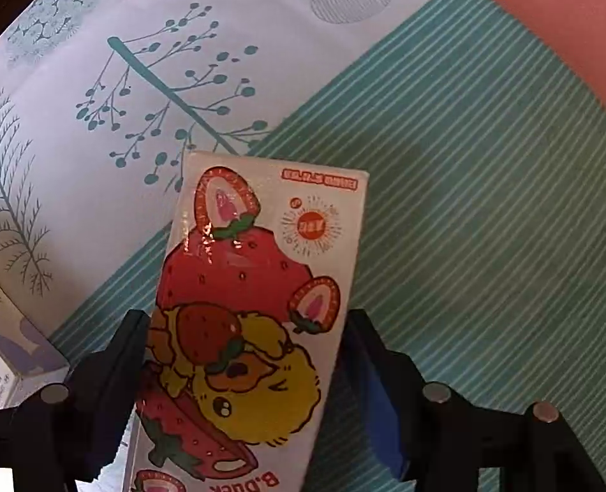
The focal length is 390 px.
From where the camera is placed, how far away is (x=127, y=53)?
0.558 feet

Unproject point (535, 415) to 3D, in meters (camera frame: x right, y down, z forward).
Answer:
(0.055, 0.040, 0.073)

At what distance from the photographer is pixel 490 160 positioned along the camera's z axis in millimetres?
139

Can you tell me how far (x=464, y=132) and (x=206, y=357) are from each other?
0.408 ft

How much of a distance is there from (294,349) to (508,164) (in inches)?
4.23

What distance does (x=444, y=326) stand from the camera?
0.134 metres

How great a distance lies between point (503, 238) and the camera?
13.5 centimetres

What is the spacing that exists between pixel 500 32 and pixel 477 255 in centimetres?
10.3

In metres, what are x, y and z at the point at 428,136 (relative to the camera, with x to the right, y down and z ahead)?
(0.050, -0.041, 0.144)

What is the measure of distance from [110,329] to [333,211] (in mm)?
108

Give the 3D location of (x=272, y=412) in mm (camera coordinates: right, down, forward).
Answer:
(-8, 48, 105)

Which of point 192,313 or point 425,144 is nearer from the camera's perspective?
point 192,313

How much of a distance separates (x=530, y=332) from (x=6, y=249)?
24.8cm

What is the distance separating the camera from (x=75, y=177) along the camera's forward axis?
0.538ft

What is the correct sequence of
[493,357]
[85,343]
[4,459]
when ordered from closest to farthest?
[4,459]
[493,357]
[85,343]

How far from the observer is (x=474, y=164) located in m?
0.140

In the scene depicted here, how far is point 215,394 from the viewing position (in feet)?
0.346

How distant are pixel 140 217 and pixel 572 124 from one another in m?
0.193

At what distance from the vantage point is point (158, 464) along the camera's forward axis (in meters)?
0.100

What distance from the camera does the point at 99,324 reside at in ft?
0.499

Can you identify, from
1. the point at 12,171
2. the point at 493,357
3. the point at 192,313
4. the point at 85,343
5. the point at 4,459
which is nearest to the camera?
the point at 4,459

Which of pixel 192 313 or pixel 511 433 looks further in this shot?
pixel 192 313

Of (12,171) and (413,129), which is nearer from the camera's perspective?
(413,129)
